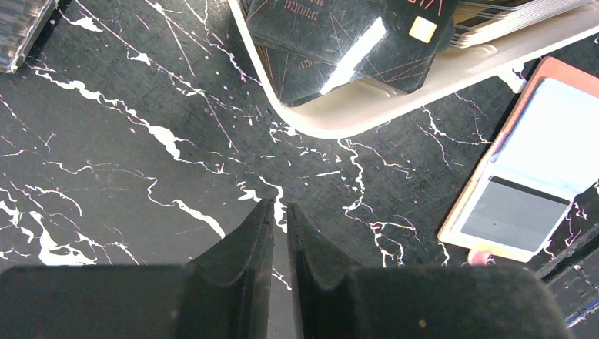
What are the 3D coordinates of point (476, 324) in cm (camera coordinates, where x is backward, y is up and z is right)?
(-3.0, -1.4, 1.6)

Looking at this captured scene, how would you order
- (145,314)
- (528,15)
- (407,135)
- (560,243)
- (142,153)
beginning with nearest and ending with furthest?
(145,314), (528,15), (142,153), (407,135), (560,243)

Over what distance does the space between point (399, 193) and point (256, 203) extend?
113mm

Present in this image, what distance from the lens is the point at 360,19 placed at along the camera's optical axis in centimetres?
14.4

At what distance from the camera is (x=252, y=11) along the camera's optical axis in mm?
135

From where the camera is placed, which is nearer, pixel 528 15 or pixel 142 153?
pixel 528 15

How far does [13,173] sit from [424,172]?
29.4 centimetres

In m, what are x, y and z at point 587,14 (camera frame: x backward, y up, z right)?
(-0.170, 0.077, 0.142)

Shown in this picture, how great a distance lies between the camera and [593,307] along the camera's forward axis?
36.8 centimetres

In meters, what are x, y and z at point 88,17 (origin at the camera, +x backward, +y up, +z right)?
(-0.184, 0.088, -0.122)

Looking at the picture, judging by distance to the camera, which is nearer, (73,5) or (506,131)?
(73,5)

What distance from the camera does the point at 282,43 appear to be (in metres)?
0.143

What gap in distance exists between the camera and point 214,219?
0.251 m

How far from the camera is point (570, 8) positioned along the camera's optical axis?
0.567ft

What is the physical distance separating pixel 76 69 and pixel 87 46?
0.053 ft

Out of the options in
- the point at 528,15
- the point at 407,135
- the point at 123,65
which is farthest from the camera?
the point at 407,135

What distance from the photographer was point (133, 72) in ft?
0.657

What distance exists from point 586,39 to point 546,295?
29.7 centimetres

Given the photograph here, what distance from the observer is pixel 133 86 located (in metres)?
0.203

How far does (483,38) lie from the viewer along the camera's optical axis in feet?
0.566

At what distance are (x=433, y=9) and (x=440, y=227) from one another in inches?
7.73

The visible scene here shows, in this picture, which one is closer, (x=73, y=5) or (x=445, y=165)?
(x=73, y=5)

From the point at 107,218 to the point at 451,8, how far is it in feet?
0.818
